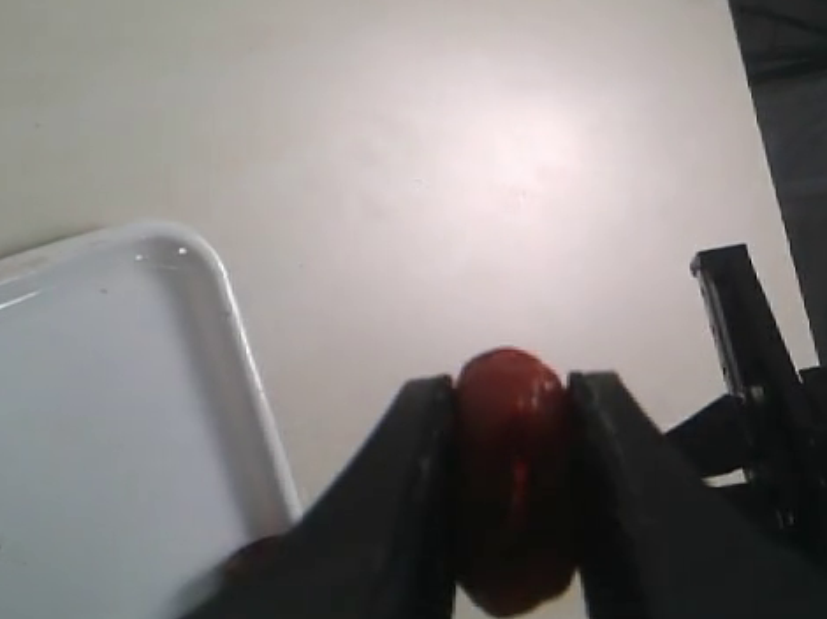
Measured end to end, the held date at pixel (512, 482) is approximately 3.2 cm.
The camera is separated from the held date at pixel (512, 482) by 10.3 cm.
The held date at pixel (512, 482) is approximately 1.4 cm in width.
